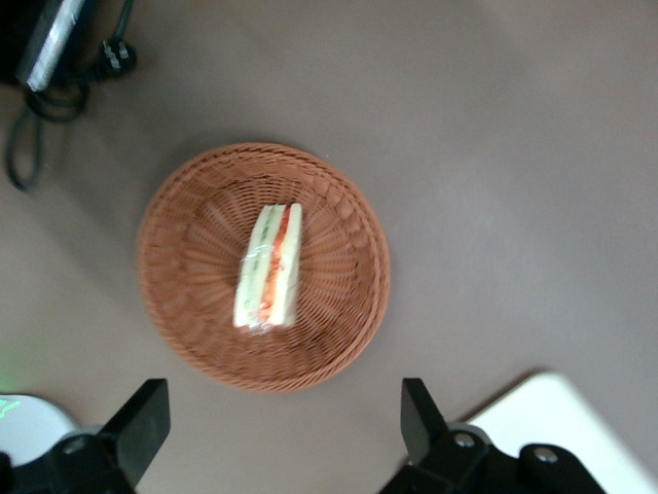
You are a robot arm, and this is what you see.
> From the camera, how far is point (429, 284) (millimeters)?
499 millimeters.
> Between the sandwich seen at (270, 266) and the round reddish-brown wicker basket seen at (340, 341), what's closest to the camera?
The sandwich.
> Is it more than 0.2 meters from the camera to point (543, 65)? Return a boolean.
True
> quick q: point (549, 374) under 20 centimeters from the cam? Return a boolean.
False
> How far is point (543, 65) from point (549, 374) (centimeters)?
37.6 centimeters.
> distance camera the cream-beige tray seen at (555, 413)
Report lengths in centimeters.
52.3 centimeters.
